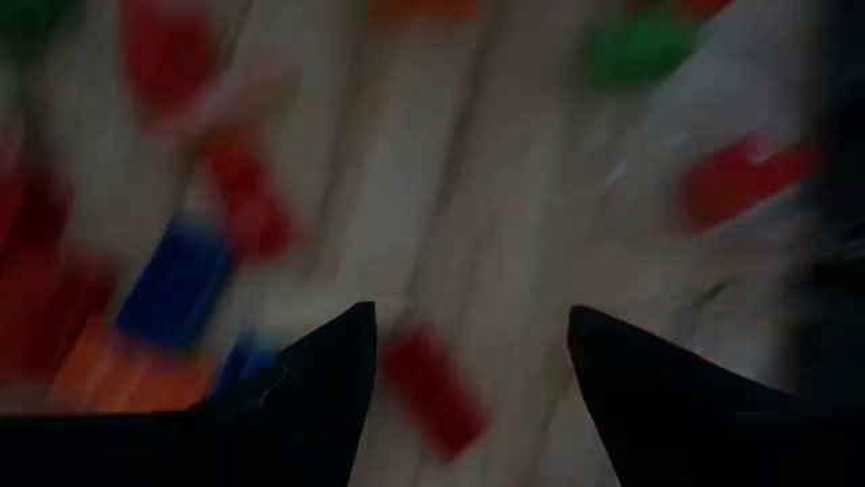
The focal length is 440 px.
Along the image's horizontal, which way should someone push the blue block at (172,298) to move it toward the red block at (419,369), right or left?
Answer:
right
Which way, right or left, would the red block at (419,369) travel in the picture if someone kicked it straight at the blue block at (172,298)?
Answer:
left
